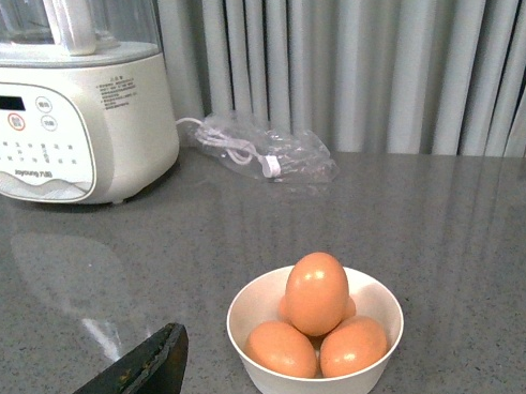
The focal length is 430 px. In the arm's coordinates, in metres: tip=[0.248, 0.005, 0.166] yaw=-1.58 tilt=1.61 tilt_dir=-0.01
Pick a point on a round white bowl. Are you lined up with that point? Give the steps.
Round white bowl: at (315, 383)
Spot straight below the gripper: below the image
Gap right in the image ≈ -0.014 m
Gap up in the image ≈ 0.102 m
Image right, in the arm's axes = (cos(yaw), sin(yaw)) = (cos(-1.58), sin(-1.58)) = (-0.009, -1.000)
Image up, in the arm's axes = (-sin(yaw), cos(yaw)) = (1.000, -0.009)
Move = gap right × image right + gap up × image up = -0.014 × (-0.009, -1.000) + 0.102 × (1.000, -0.009) = (0.102, 0.013) m
New position = tip + move = (0.248, 0.005) + (0.102, 0.013) = (0.350, 0.018) m
Distance to move = √(0.102² + 0.013²) = 0.103 m
Lined up (within 0.02 m)? 0.103 ≥ 0.02, so no
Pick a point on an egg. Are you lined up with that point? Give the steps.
Egg: at (316, 292)
Spot straight below the gripper: below the image
Gap right in the image ≈ -0.012 m
Gap up in the image ≈ 0.152 m
Image right, in the arm's axes = (cos(yaw), sin(yaw)) = (cos(-1.58), sin(-1.58)) = (-0.009, -1.000)
Image up, in the arm's axes = (-sin(yaw), cos(yaw)) = (1.000, -0.009)
Move = gap right × image right + gap up × image up = -0.012 × (-0.009, -1.000) + 0.152 × (1.000, -0.009) = (0.152, 0.011) m
New position = tip + move = (0.248, 0.005) + (0.152, 0.011) = (0.400, 0.016) m
Distance to move = √(0.152² + 0.011²) = 0.152 m
Lined up (within 0.02 m)? 0.152 ≥ 0.02, so no
